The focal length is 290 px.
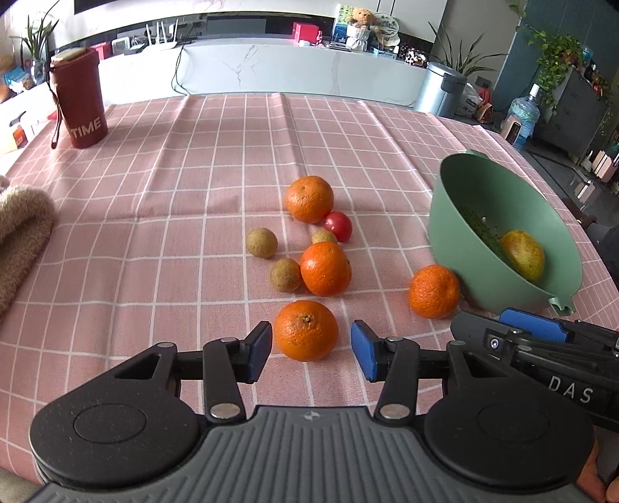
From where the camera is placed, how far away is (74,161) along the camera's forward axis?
0.303 m

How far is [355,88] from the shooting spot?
1534 mm

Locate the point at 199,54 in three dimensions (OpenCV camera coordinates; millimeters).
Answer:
(-601, -1100, 1181)

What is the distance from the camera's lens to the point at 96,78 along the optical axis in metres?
0.275

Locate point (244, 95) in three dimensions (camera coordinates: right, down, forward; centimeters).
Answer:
(-12.5, -30.6, 47.0)

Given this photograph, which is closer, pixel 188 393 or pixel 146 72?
pixel 188 393

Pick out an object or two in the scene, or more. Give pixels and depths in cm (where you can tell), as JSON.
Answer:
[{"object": "green colander bowl", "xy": [503, 201], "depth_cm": 30.4}, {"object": "red tomato", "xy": [337, 226], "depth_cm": 25.9}, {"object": "beige fluffy cloth", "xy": [19, 236]}, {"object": "red TIME bottle", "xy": [79, 103]}]

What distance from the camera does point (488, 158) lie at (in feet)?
0.949

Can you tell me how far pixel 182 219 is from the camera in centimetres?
26.2

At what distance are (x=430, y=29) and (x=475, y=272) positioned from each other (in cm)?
211.6

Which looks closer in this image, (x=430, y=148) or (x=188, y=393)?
(x=188, y=393)

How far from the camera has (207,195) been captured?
0.942ft

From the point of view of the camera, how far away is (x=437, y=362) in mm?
89

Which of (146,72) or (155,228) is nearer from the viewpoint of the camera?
(155,228)

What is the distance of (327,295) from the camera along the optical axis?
218 millimetres

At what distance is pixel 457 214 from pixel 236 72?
1592 millimetres

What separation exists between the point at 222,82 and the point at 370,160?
1.420 m

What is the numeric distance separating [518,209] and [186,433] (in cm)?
39.5
